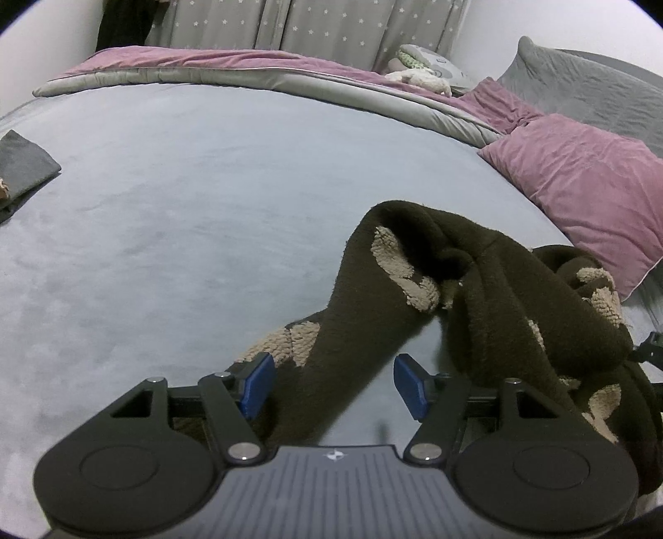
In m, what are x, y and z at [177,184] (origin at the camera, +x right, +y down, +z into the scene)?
(-0.190, -0.124, 0.326)

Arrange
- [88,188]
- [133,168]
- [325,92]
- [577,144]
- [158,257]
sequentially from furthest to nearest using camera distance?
1. [325,92]
2. [577,144]
3. [133,168]
4. [88,188]
5. [158,257]

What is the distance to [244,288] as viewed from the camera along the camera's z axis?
244 millimetres

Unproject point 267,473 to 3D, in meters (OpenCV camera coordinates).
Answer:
(-0.013, 0.037, 0.053)

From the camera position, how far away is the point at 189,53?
28.91 inches

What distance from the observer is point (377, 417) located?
0.192 m

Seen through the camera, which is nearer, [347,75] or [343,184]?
[343,184]

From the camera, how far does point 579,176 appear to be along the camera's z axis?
51.0 centimetres

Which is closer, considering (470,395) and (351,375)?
(470,395)

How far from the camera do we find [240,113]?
1.860 ft

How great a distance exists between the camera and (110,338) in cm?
17.7

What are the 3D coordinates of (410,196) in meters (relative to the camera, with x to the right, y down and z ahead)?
(0.116, -0.138, 0.446)

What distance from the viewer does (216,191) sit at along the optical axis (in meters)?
0.333

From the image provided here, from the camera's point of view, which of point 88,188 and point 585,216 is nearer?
point 88,188

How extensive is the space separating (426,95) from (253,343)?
38.91 inches

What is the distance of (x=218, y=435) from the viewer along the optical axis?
0.065 metres

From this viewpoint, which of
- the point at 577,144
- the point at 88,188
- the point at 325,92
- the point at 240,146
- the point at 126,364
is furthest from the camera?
the point at 325,92

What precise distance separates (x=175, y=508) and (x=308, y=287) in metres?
0.226

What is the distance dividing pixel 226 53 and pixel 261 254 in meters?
0.904

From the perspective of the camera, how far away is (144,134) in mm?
418

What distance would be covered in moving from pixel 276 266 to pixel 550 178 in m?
0.707

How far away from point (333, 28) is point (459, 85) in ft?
3.285

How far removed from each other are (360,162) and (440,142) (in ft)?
1.437
